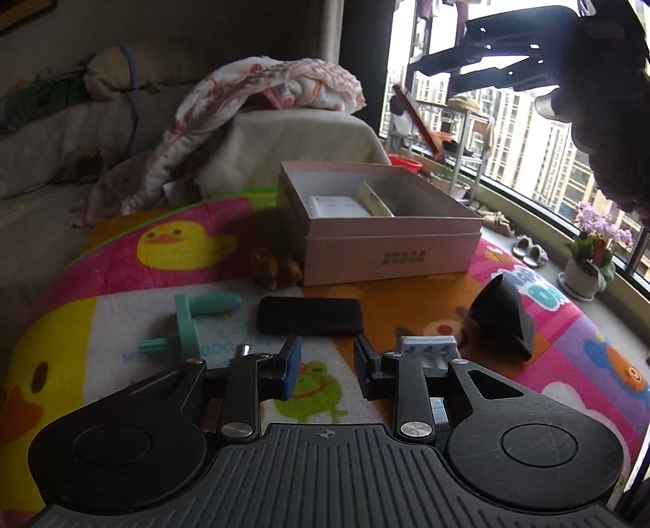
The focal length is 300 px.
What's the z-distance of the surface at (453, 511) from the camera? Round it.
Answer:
I'd estimate 4 centimetres.
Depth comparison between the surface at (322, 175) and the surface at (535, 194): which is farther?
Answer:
My answer is the surface at (535, 194).
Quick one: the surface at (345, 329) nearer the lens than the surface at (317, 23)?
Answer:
yes
